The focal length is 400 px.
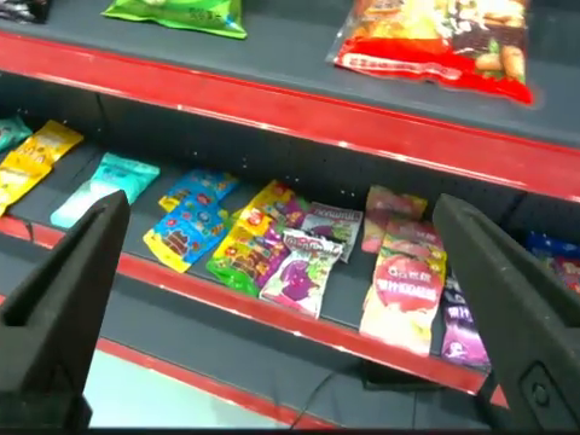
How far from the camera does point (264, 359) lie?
97.1cm

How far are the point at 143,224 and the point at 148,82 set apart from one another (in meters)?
0.417

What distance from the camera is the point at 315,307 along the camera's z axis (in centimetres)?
65.1

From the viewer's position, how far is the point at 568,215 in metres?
0.726

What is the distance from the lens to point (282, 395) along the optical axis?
0.927 metres

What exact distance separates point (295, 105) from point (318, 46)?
97 millimetres

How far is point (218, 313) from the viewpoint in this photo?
3.368ft

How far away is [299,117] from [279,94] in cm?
2.7

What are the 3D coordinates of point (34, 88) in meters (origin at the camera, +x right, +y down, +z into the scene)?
(-0.603, -0.305, 0.886)

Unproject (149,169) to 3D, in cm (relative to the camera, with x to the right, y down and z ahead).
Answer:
(-29.9, -10.1, 82.1)

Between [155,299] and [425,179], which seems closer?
[425,179]

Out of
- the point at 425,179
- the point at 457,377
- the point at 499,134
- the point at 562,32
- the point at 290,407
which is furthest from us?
the point at 290,407

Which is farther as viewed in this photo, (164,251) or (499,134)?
(164,251)

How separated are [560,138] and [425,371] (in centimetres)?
43.6

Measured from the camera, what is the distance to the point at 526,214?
74.5cm

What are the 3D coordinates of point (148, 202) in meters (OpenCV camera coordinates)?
(-0.288, -0.030, 0.783)

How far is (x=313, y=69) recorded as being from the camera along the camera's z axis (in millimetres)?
383

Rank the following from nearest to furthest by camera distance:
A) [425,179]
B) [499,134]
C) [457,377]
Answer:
[499,134] → [457,377] → [425,179]

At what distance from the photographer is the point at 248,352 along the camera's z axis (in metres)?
0.976

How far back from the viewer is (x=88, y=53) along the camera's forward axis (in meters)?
0.394

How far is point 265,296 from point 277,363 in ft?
1.258

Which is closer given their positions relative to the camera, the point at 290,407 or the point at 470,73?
the point at 470,73

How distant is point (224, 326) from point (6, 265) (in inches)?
31.59
